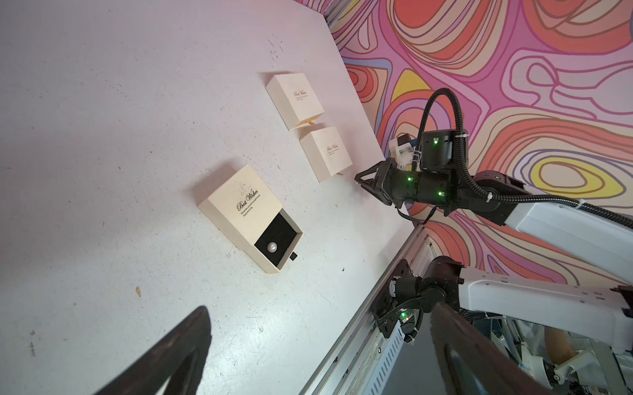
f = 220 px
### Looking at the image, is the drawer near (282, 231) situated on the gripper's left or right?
left

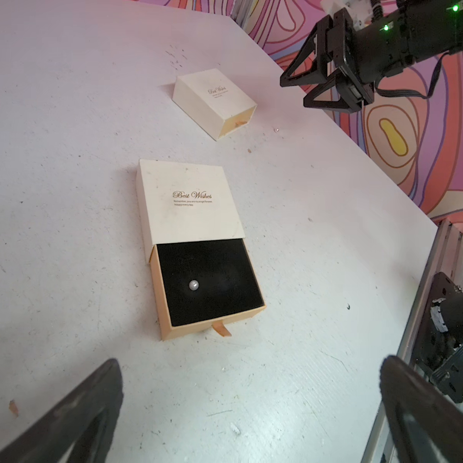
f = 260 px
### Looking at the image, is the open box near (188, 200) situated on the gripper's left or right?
left

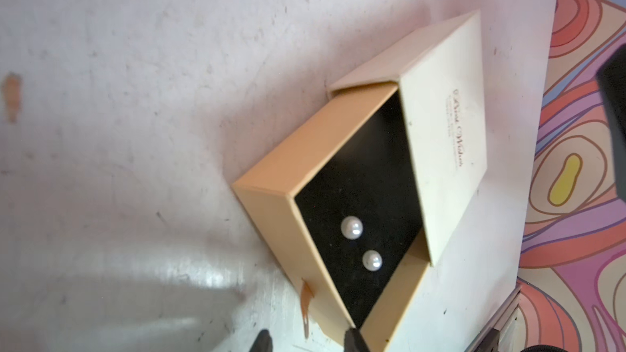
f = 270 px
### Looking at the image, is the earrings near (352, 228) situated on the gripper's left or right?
right

